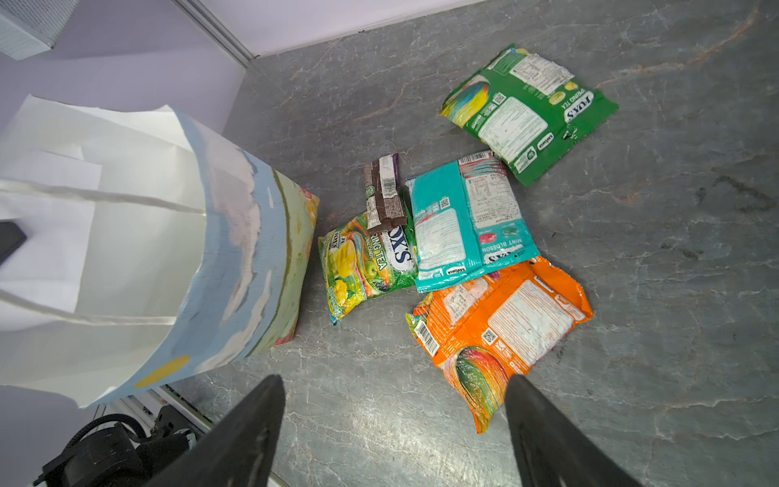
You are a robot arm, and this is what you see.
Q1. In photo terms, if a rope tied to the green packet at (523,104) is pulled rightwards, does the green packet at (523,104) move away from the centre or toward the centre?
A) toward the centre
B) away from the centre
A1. B)

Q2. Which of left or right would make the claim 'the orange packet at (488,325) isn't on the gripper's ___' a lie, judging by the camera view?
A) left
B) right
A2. B)

